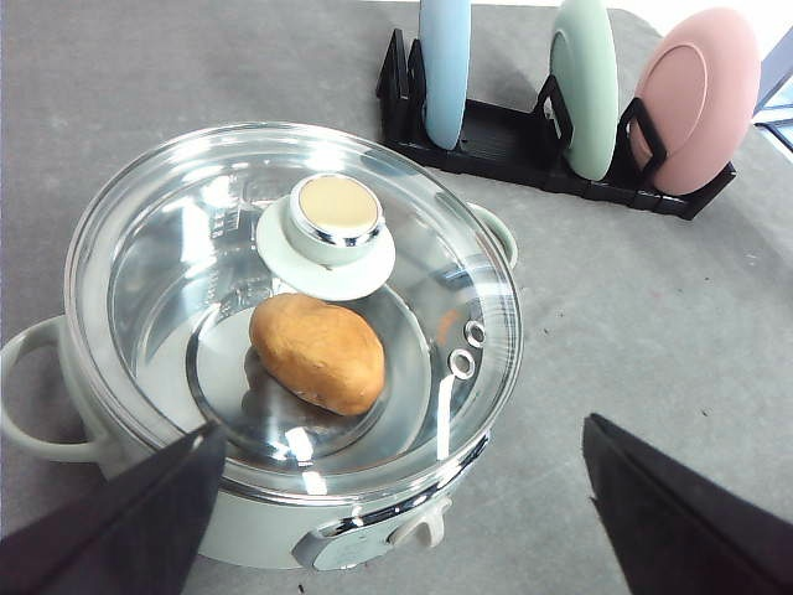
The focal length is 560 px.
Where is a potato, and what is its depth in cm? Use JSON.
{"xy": [320, 350], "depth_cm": 32.9}
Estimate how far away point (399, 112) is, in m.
0.561
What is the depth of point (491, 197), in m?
0.623
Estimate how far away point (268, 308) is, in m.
0.343
